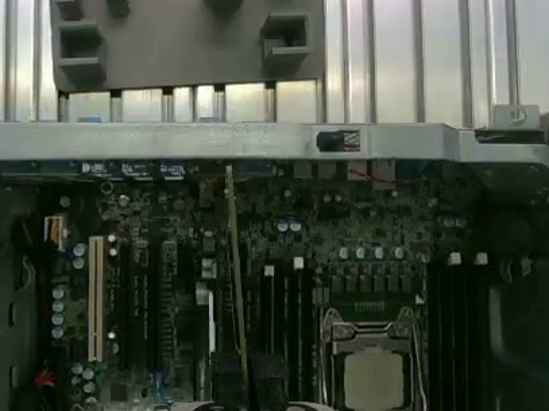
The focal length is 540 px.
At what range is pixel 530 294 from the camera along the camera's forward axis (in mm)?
379

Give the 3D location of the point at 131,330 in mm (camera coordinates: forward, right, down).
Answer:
(376, -101, 89)

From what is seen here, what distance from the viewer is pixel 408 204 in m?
0.41

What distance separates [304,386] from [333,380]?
0.071 ft

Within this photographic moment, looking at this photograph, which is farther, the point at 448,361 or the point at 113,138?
the point at 448,361

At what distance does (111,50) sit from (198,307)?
0.658ft

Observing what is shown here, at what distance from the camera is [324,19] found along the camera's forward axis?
1.377 ft

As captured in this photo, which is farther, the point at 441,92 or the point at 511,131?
the point at 441,92

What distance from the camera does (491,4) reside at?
444 millimetres

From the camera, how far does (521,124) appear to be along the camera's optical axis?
0.922 feet

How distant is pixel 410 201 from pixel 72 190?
0.25 meters

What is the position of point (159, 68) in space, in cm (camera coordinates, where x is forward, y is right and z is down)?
(39.1, -8.6, -10.4)

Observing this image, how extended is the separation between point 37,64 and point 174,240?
0.17 m

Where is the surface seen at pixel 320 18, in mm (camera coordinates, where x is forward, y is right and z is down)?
(416, 36, -146)

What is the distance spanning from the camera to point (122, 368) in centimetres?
37.0

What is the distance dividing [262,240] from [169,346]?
0.331 feet

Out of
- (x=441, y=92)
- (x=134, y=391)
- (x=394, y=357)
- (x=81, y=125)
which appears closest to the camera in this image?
(x=81, y=125)

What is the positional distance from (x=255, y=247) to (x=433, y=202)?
0.14 m

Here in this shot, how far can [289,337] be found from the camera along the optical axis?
0.40m

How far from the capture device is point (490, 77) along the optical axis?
443 mm

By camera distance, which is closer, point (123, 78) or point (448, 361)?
point (123, 78)

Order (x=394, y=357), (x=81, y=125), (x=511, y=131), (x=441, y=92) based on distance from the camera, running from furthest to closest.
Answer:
(x=441, y=92), (x=394, y=357), (x=511, y=131), (x=81, y=125)

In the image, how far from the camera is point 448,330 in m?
0.42
